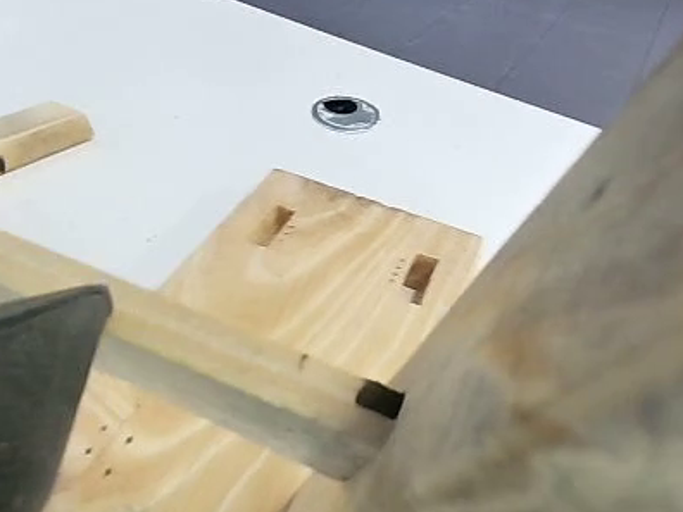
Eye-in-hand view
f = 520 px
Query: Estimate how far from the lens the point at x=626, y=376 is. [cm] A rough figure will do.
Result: Estimated at 5cm.
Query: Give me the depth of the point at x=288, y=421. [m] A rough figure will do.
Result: Roughly 0.10m.
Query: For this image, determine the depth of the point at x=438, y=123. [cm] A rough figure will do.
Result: Its depth is about 39cm.
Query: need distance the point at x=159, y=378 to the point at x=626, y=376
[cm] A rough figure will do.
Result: It comes to 9cm.
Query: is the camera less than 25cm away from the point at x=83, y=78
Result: No.
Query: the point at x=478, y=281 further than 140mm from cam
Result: No.
